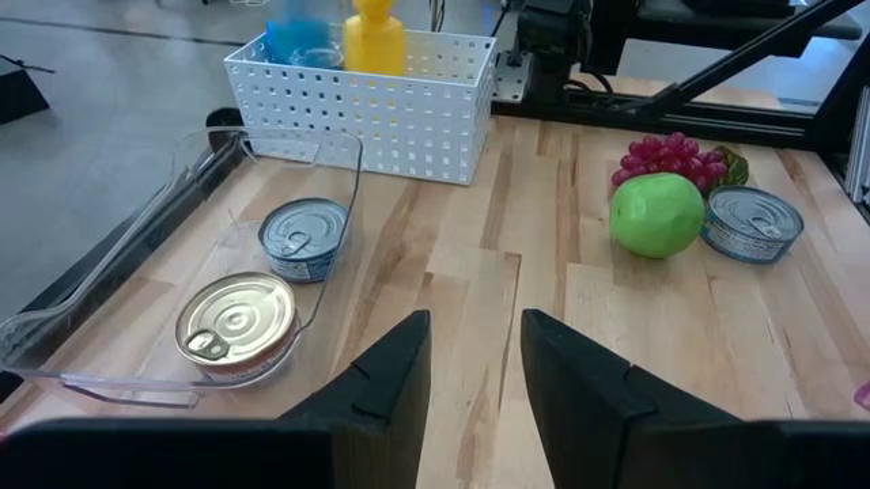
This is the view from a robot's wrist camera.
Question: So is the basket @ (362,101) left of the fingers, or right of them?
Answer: Left.

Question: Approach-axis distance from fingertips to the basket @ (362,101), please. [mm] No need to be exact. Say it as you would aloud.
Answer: Four hundred millimetres.

